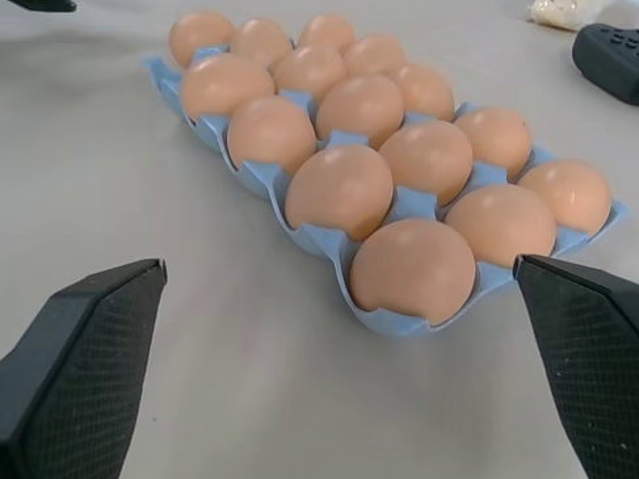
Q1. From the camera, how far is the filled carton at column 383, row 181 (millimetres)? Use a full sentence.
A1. The camera is separated from the filled carton at column 383, row 181 by 207 mm.

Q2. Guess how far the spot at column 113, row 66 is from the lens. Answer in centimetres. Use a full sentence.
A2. The spot at column 113, row 66 sits 35.0 cm from the camera.

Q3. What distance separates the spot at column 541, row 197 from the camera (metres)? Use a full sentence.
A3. The range from the camera to the spot at column 541, row 197 is 0.220 m.

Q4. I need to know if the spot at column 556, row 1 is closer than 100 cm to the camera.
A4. Yep

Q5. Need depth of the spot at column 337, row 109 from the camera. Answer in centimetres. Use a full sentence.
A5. The camera sees the spot at column 337, row 109 at a depth of 25.4 cm.

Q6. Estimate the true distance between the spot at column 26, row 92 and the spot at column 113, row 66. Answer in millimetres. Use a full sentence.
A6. The vector from the spot at column 26, row 92 to the spot at column 113, row 66 has a length of 61 mm.

